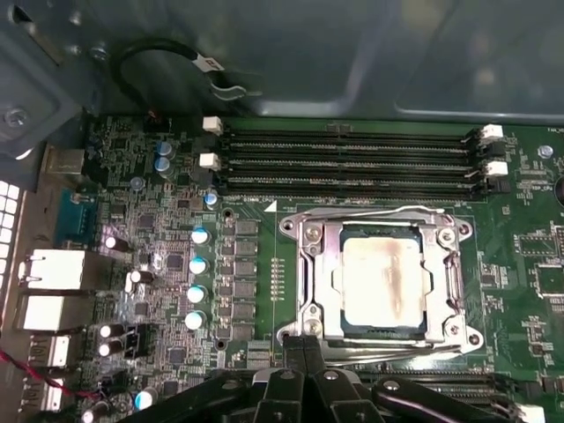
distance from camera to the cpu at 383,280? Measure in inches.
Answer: Roughly 6.8 inches.
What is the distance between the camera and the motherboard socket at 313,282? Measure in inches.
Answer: Roughly 6.9 inches.
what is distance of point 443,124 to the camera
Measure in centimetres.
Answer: Roughly 19.8 centimetres.
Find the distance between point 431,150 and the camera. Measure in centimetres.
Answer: Roughly 19.3 centimetres.
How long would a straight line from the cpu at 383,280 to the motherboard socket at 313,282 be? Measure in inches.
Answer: Roughly 1.4 inches.
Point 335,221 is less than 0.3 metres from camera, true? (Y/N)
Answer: Y.
